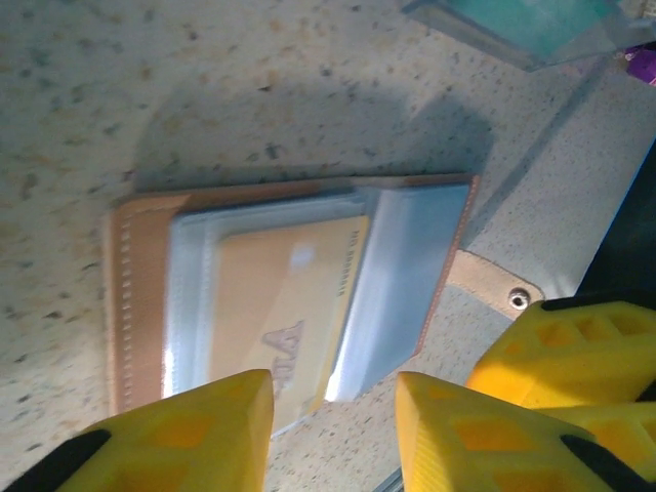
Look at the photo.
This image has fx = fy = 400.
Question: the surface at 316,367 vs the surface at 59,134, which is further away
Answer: surface at 316,367

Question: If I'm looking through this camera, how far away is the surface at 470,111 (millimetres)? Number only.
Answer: 167

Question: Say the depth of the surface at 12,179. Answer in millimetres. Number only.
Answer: 71

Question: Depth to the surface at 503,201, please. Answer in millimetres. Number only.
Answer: 236

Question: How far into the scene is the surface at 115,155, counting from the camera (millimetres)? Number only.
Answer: 81

